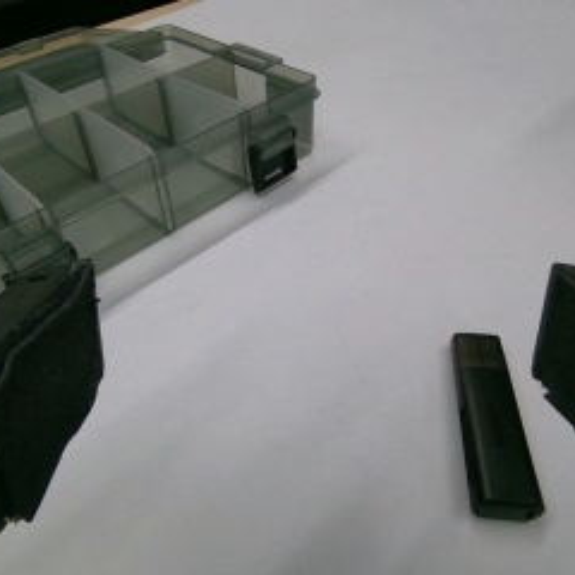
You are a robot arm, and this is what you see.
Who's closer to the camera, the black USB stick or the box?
The nearer to the camera, of the black USB stick and the box, is the black USB stick.
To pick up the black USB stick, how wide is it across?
The black USB stick has a width of 1.7 centimeters.
